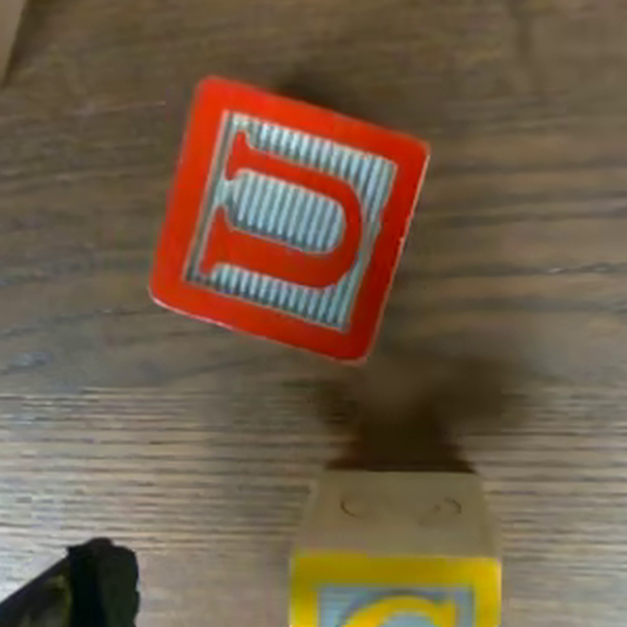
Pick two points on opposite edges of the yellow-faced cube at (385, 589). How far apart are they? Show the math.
Real size: about 2.9 cm
Edges: (292, 589), (500, 589)
Apparent size = 500 - 292 = 208 px
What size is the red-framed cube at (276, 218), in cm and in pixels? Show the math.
Real size: about 3.1 cm
Edges: (172, 187), (399, 255)
Apparent size = sqrt((399 - 172)^2 + (255 - 187)^2) = 237 px
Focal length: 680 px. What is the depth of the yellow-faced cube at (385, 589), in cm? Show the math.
Depth = focal length * real size / apparent size = 680 * 2.9 / 208 = 9.5 cm
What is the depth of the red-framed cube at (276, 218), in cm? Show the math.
Depth = focal length * real size / apparent size = 680 * 3.1 / 237 = 8.9 cm
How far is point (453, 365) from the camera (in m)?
0.121
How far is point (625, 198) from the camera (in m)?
0.113
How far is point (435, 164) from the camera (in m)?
0.115
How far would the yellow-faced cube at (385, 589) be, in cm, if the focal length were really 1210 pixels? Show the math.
Depth = focal length * real size / apparent size = 1210 * 2.9 / 208 = 16.9 cm
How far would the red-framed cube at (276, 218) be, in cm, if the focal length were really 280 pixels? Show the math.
Depth = focal length * real size / apparent size = 280 * 3.1 / 237 = 3.7 cm
